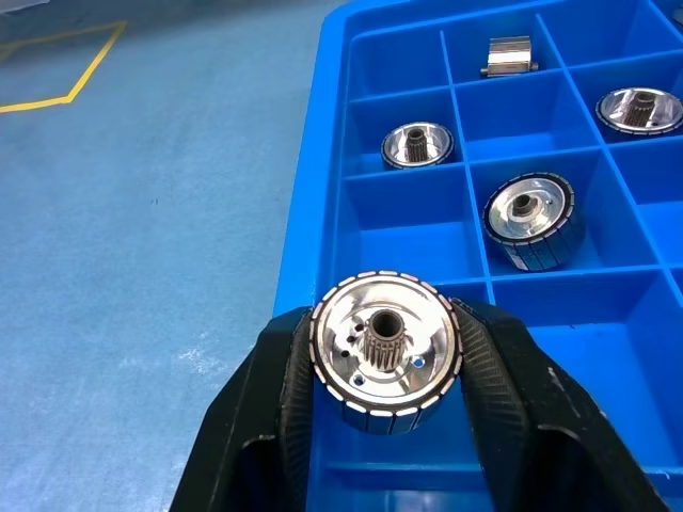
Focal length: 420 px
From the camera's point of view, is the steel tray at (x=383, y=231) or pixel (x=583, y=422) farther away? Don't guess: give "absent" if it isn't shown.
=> absent
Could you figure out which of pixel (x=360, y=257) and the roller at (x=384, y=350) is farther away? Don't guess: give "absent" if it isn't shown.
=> Pixel (x=360, y=257).
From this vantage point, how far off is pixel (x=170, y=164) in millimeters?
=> About 296 millimetres.
